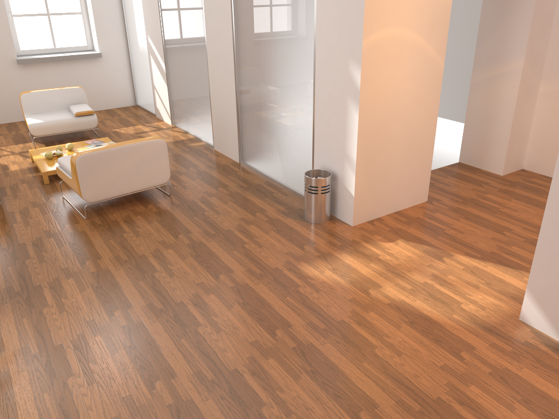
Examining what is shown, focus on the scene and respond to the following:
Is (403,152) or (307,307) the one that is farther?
(403,152)

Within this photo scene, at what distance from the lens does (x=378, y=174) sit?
4390 mm

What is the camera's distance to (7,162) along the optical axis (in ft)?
20.5

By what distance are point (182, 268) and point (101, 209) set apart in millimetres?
1523

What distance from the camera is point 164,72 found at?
7494mm

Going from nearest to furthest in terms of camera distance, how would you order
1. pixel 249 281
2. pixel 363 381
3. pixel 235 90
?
pixel 363 381 → pixel 249 281 → pixel 235 90

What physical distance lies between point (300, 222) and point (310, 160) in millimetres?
669

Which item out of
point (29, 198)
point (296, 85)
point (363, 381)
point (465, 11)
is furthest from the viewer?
point (465, 11)

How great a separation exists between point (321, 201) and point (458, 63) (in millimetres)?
4490

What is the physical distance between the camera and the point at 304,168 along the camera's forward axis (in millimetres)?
4914

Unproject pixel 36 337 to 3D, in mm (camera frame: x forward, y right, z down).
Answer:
(3088, -1548, 816)

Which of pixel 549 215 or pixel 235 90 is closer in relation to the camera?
pixel 549 215

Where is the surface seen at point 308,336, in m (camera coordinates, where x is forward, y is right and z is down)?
(3.06, 0.18, 0.80)

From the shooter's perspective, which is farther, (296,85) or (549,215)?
(296,85)

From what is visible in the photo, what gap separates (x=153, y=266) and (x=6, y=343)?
115 centimetres

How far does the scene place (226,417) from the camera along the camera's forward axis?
8.18ft

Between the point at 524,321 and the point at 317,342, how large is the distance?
1.37 m

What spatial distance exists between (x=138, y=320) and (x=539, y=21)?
477cm

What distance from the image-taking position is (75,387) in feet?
8.84

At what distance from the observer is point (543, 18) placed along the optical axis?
16.3 ft

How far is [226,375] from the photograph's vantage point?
2760mm

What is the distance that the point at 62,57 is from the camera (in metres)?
8.14

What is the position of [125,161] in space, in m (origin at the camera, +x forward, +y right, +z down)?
(4.67, -1.48, -0.46)
